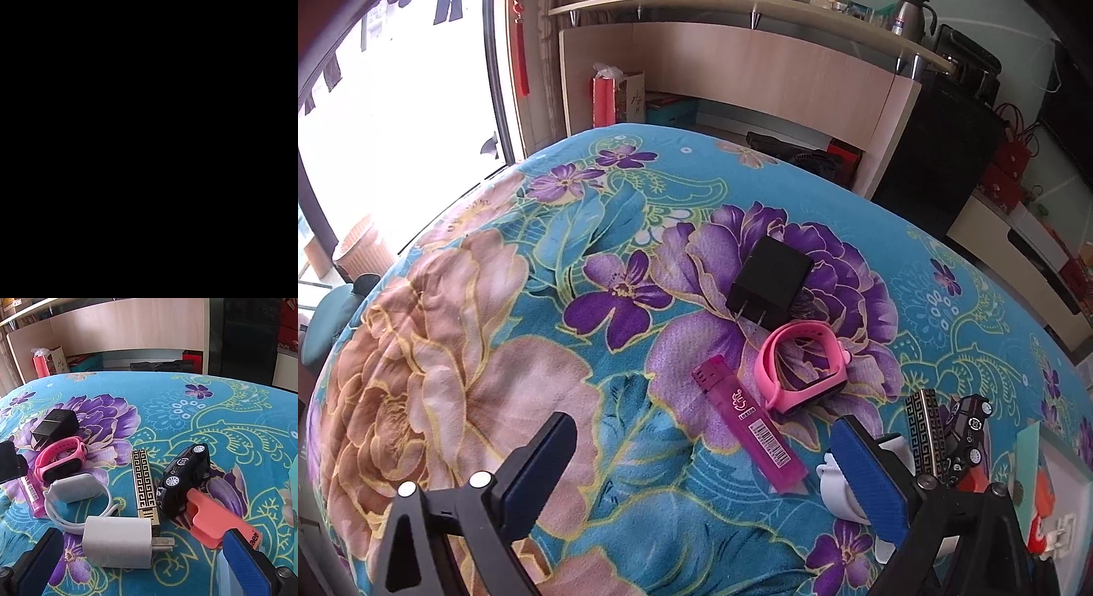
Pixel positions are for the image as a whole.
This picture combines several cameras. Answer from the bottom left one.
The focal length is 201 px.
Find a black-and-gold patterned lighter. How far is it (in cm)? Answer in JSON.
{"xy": [144, 488], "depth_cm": 16.3}
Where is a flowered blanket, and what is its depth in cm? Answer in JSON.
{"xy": [175, 406], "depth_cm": 26.0}
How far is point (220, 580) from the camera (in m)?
0.12
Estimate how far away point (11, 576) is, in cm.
6.3
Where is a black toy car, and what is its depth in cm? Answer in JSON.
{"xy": [183, 475], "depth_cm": 15.4}
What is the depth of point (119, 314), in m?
1.04
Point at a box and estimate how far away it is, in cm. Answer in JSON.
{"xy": [293, 484], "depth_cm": 14.9}
